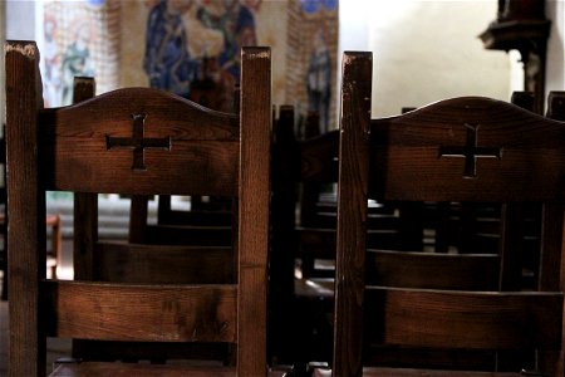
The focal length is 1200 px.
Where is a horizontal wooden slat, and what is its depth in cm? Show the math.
Position in the image: (158, 123)
Edge pixels: (43, 136), (236, 151)
Span in the image = sqrt((236 - 43)^2 + (151 - 136)^2) = 194 px
Real span ≈ 33.7 cm
Depth = focal length * real span / span in the image = 1200 * 33.7 / 194 = 208.5 cm
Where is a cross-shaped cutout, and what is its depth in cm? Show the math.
Position in the image: (138, 142)
Edge pixels: (106, 141), (170, 145)
Span in the image = sqrt((170 - 106)^2 + (145 - 141)^2) = 64 px
Real span ≈ 11.2 cm
Depth = focal length * real span / span in the image = 1200 * 11.2 / 64 = 210.0 cm
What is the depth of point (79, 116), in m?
2.089
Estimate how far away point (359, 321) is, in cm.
210.1
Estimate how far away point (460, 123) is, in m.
2.061
